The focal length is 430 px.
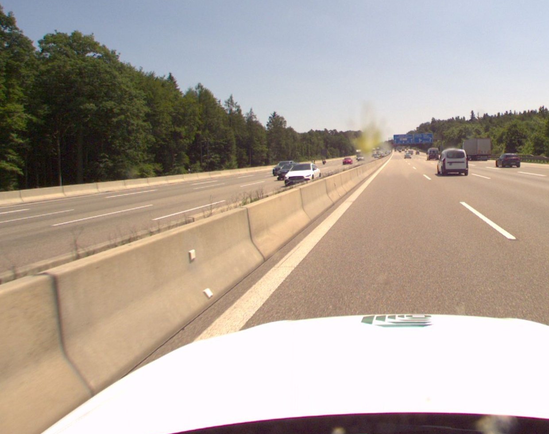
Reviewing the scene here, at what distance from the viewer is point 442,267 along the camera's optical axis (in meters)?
5.51

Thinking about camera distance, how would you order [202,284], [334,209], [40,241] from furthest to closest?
[40,241] → [334,209] → [202,284]

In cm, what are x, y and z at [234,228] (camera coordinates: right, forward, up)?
(-45, 613, -13)

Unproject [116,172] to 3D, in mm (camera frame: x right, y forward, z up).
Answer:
(-24488, 80207, 7851)

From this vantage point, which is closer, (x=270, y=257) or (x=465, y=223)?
(x=270, y=257)

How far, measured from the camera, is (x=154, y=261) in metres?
4.33

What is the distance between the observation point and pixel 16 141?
6137 cm

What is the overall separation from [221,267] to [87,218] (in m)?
14.4

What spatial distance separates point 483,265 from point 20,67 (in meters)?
64.9

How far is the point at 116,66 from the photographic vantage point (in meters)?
71.9

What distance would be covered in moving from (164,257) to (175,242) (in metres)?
0.22

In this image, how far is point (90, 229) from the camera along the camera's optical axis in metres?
15.0

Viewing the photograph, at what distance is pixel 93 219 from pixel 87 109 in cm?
5318

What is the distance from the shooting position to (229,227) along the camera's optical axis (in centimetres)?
591

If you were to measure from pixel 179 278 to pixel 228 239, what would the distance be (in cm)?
127

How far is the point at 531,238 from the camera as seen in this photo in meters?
6.74

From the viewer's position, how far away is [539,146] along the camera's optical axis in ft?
210

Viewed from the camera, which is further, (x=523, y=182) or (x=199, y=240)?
(x=523, y=182)

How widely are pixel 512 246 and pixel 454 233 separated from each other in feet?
4.79

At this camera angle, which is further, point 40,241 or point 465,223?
point 40,241

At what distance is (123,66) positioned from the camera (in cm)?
7219

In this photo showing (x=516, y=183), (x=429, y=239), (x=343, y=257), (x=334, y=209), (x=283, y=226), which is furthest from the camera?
(x=516, y=183)

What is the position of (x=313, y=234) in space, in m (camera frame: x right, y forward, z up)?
(0.81, 8.43, -0.34)
